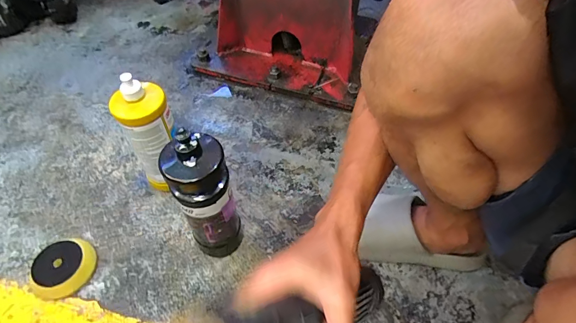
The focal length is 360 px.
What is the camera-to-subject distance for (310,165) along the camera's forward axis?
73.3 cm

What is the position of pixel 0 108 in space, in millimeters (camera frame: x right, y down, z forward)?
(-652, -121, 806)

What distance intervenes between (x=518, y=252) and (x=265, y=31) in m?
0.72

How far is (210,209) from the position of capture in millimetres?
482

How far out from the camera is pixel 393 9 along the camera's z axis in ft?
0.76

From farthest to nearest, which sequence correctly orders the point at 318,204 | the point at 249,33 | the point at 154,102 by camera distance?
the point at 249,33
the point at 318,204
the point at 154,102

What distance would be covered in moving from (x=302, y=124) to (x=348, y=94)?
0.462 ft

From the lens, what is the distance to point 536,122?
233mm

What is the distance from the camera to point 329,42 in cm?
86.8

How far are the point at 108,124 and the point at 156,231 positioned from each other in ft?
0.99

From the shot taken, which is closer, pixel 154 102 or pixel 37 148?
pixel 154 102

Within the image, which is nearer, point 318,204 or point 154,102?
point 154,102

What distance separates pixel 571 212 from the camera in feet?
1.04

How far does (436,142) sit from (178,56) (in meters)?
0.84

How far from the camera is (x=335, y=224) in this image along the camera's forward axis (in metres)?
0.34

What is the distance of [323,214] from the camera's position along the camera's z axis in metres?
0.36

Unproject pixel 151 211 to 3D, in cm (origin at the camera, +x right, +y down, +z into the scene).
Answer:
(-25.4, 9.3, 65.9)

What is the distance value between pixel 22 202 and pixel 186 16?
672 mm

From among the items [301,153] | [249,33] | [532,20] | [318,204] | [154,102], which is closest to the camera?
[532,20]

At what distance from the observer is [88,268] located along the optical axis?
57.7 cm

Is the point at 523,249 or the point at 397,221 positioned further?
the point at 397,221

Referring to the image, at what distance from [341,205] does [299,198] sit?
1.099 ft

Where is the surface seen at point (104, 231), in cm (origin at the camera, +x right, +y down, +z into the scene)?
(-32.8, 12.4, 63.4)
